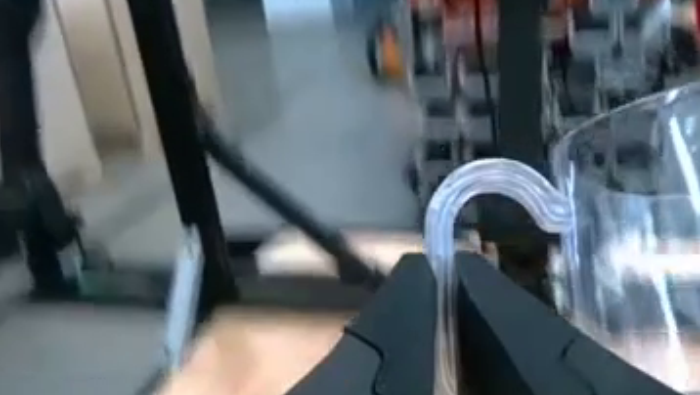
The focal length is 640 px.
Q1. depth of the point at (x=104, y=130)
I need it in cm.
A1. Its depth is about 398.2 cm.

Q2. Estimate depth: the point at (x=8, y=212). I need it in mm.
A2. About 783 mm from the camera.

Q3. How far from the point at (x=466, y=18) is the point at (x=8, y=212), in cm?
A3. I'd say 175.1 cm.

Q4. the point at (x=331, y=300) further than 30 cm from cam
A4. Yes

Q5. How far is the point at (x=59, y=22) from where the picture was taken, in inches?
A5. The depth is 147.1 in.

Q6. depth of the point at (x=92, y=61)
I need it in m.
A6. 3.814 m or so.

